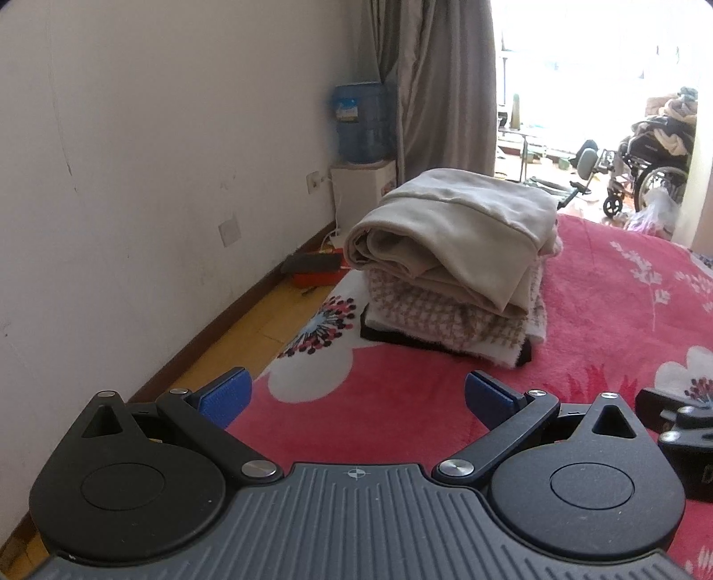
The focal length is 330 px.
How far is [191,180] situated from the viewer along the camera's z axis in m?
0.88

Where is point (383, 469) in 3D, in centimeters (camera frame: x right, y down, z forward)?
(0.5, 3.6, 6.1)

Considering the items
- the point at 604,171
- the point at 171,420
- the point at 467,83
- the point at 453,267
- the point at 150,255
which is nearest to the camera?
the point at 171,420

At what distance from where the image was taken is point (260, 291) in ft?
4.13

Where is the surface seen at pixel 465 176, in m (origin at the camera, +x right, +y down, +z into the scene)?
(0.158, -0.171, 0.453)

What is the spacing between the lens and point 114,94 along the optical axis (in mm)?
561

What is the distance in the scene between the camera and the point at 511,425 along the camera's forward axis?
75 mm

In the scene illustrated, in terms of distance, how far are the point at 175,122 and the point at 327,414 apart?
0.91 meters

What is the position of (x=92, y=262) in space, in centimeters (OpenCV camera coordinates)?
(-68.1, -7.6, 64.5)

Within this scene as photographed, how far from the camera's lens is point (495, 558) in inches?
1.40

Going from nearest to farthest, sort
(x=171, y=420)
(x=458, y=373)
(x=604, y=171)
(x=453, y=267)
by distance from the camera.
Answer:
1. (x=171, y=420)
2. (x=453, y=267)
3. (x=458, y=373)
4. (x=604, y=171)

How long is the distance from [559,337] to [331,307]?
0.981ft

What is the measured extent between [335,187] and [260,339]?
2.713ft

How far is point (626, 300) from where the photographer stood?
399 mm

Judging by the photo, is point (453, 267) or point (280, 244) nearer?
point (453, 267)

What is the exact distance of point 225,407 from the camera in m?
0.11

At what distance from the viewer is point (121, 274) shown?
736mm

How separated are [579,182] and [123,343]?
8.865 feet

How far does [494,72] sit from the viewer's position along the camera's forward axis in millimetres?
1130

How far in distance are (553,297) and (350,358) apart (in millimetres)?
309

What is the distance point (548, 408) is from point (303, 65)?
145.9 centimetres

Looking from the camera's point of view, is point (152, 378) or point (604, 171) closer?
point (152, 378)

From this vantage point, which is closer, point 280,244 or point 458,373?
point 458,373
